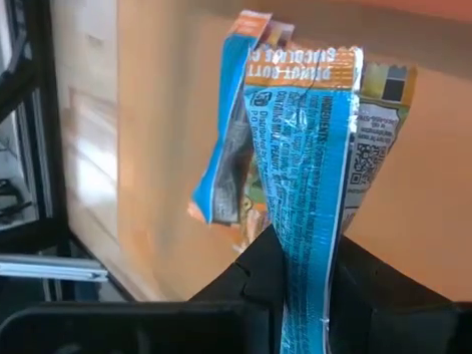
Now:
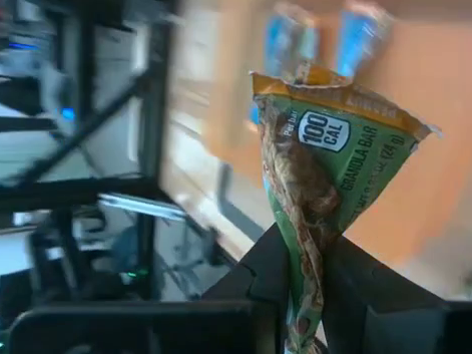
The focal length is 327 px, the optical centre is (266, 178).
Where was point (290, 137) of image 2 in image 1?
moved
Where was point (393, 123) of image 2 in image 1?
moved
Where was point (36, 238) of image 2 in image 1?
out of view
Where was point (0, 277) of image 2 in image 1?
out of view
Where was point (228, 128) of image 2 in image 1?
[158, 184]
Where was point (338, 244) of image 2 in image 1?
on the gripper
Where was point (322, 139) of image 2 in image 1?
moved
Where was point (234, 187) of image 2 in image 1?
[176, 266]
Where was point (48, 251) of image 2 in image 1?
out of view
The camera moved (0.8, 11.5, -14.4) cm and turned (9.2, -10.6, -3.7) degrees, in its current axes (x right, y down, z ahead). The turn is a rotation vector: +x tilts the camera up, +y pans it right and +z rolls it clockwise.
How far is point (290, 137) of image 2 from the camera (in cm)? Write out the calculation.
In image 1: it moved, so can't triangulate
Depth: about 8.0 cm
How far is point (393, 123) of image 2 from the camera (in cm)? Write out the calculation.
In image 1: it moved, so can't triangulate
Depth: about 7.8 cm
